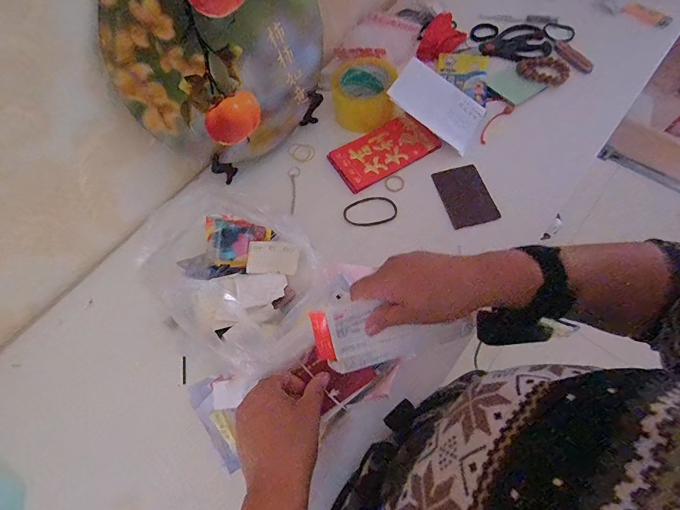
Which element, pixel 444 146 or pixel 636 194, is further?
pixel 636 194

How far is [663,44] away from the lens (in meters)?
0.69

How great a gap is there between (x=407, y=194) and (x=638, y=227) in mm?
600

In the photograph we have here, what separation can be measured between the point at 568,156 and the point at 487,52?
0.28 meters

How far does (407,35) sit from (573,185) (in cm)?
48.9

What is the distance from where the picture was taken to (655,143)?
656 millimetres

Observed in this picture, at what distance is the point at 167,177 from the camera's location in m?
0.55

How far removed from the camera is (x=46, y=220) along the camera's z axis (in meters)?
0.46

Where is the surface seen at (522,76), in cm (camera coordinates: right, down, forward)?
(32.8, -32.2, 63.7)

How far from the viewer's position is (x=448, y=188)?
0.54m

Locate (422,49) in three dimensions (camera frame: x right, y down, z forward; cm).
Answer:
(15.3, -38.3, 66.1)

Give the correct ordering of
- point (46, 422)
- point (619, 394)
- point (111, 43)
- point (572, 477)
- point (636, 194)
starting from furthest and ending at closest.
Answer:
point (636, 194) → point (46, 422) → point (111, 43) → point (619, 394) → point (572, 477)

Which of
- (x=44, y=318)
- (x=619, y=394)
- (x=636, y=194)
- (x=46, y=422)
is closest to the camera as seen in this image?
(x=619, y=394)

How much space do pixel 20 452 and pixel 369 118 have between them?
0.65m

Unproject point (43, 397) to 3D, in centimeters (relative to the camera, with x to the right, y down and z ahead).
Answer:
(-37.8, 18.2, 45.2)

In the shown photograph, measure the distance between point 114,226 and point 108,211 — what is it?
0.103 ft

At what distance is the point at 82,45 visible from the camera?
372 millimetres

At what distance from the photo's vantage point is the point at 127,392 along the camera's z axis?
45.4 centimetres

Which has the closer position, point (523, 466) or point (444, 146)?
point (523, 466)

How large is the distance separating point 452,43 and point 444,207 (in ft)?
1.17

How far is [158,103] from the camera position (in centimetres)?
44.3

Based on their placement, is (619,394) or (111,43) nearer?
(619,394)

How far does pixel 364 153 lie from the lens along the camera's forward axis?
581mm
